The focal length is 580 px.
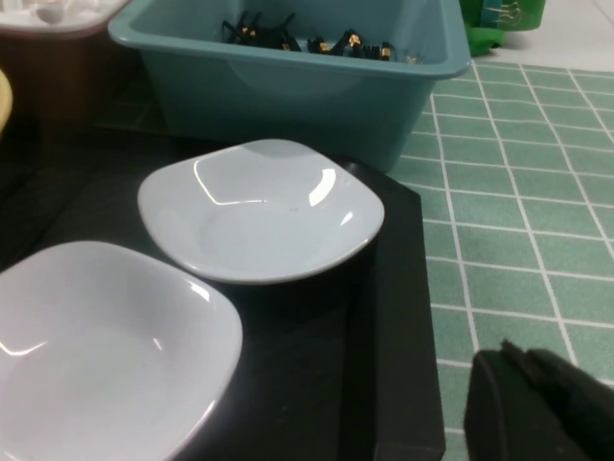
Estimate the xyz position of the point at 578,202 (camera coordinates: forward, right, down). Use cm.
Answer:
(36.1, 16.7, -1.7)

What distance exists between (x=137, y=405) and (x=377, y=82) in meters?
0.208

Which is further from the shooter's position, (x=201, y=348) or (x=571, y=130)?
(x=571, y=130)

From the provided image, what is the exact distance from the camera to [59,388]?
227mm

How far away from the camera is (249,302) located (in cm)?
27.5

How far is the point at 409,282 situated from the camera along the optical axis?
0.827 ft

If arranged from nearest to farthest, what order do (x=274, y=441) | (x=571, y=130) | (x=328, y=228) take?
(x=274, y=441)
(x=328, y=228)
(x=571, y=130)

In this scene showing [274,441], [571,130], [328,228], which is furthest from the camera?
[571,130]

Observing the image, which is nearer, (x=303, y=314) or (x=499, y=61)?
(x=303, y=314)

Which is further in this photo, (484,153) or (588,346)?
(484,153)

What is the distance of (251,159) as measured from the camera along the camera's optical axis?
0.342m

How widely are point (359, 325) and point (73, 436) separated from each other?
4.68 inches

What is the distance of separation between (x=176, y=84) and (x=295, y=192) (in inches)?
3.87

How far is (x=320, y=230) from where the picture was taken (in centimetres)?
30.9

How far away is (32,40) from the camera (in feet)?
1.122

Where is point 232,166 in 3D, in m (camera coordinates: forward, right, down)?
(0.338, -0.043, -0.037)

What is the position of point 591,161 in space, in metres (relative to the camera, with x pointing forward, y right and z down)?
(0.399, 0.194, -0.047)

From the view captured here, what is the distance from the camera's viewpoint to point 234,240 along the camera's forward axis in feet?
1.002

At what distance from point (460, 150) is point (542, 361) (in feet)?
1.069

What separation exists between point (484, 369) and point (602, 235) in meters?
0.272

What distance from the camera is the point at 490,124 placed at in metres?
0.440

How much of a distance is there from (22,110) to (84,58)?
0.058m

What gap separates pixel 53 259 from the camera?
9.86 inches
